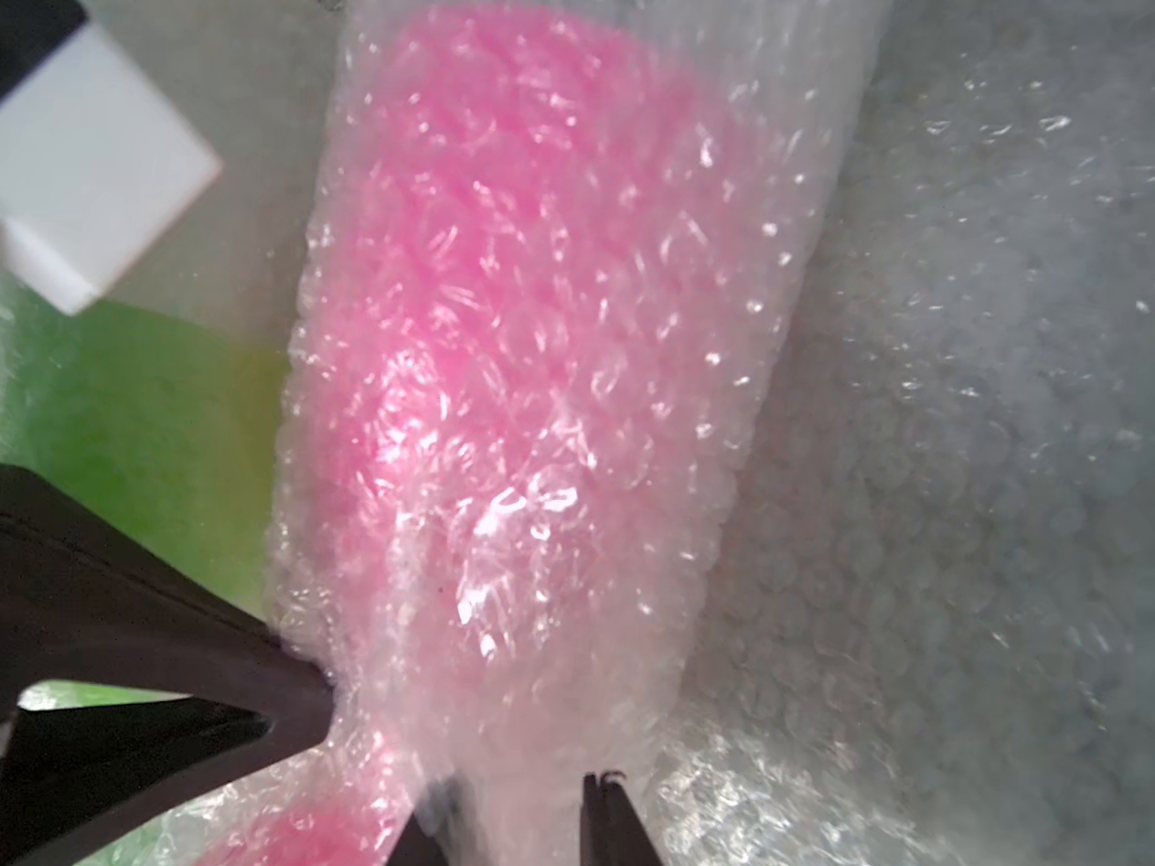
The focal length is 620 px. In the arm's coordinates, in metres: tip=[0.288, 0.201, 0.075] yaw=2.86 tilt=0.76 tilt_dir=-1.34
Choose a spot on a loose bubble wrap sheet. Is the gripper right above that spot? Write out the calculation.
Loose bubble wrap sheet: pixel (1038, 491)
Spot straight below the gripper: (624, 727)
Offset right in the image ≈ 0.090 m
Offset up in the image ≈ 0.052 m
Image right, in the arm's axes = (cos(yaw), sin(yaw)) = (cos(2.86), sin(2.86)) = (-0.961, 0.278)
Image up, in the arm's axes = (-sin(yaw), cos(yaw)) = (-0.278, -0.961)
Move = offset right × image right + offset up × image up = 0.090 × (-0.961, 0.278) + 0.052 × (-0.278, -0.961) = (-0.101, -0.025) m
Target = tip + move = (0.288, 0.201) + (-0.101, -0.025) = (0.187, 0.176) m
Length of the move = √((-0.101)² + (-0.025)²) = 0.104 m
Lined up (within 0.02 m)? 0.104 ≥ 0.02, so no
